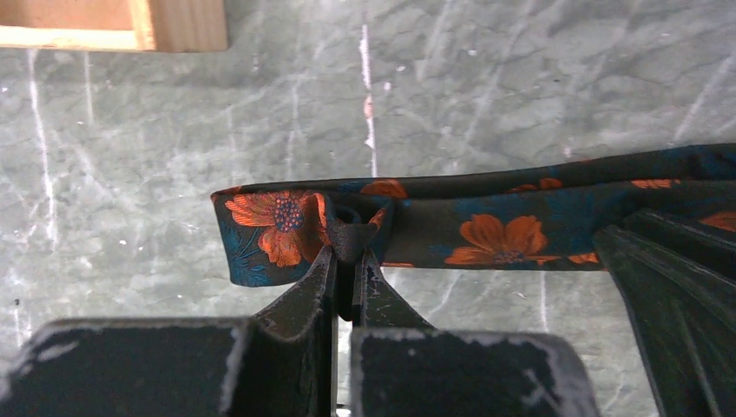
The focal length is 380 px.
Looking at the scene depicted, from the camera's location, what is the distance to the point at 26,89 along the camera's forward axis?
18.5 cm

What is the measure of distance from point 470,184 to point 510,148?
23 millimetres

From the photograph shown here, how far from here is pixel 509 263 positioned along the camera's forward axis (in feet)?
0.568

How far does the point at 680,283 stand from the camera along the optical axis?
0.395 ft

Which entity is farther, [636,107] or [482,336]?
[636,107]

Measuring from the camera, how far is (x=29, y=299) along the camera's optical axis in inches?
9.71

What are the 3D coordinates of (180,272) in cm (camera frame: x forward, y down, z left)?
(21.7, 3.6, 10.9)

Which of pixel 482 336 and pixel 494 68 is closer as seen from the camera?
pixel 482 336

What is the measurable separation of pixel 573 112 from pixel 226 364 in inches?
6.42

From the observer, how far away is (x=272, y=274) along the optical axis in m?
0.187

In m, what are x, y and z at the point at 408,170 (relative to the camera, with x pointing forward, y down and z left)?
(0.172, -0.018, -0.019)

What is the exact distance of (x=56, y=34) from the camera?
121 millimetres

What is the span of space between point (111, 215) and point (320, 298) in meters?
0.177

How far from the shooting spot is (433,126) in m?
0.163

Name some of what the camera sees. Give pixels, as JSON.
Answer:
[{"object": "tie", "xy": [503, 234]}]

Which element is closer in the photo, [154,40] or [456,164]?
[154,40]

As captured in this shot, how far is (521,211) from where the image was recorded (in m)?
0.160

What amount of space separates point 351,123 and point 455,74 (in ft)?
0.160
